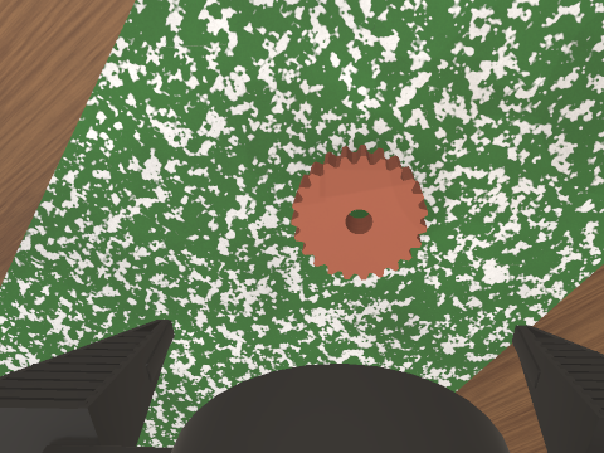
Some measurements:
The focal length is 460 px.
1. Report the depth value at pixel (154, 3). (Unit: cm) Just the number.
17.1
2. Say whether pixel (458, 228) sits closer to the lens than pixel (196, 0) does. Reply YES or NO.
NO
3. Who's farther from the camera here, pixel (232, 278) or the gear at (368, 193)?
pixel (232, 278)
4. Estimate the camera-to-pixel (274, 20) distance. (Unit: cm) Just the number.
16.8
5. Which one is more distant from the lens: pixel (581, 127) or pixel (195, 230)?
pixel (195, 230)
